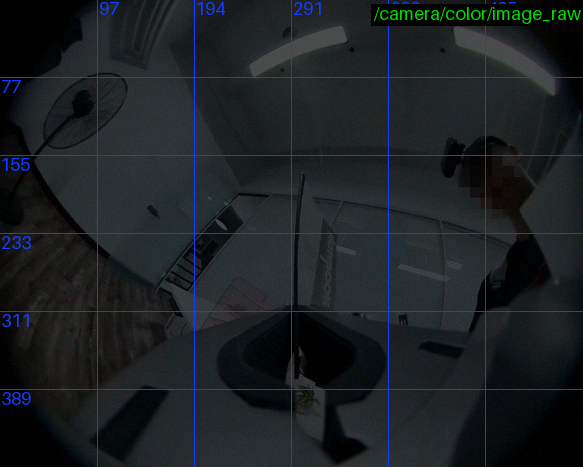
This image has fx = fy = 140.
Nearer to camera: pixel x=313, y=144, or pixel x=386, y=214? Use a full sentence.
Of pixel x=313, y=144 and pixel x=386, y=214, the one in front from the camera's view is pixel x=386, y=214.
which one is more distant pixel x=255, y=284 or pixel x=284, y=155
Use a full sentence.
Checking pixel x=255, y=284 against pixel x=284, y=155, the farther from the camera turns out to be pixel x=284, y=155.
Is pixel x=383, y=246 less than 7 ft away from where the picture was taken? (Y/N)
Y
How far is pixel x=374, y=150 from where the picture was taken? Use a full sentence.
The z-distance from the camera to pixel x=374, y=150 is 5.4 ft.
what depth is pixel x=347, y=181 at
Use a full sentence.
Measured from the camera, pixel x=347, y=181 is 5.5 ft away.
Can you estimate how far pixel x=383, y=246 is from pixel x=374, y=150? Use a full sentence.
The direct distance between pixel x=374, y=150 and pixel x=383, y=246 works out to 4.9 ft.
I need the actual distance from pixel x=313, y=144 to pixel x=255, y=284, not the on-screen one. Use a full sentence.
In the real scene, pixel x=313, y=144 and pixel x=255, y=284 are separated by 7.5 ft, point to point.
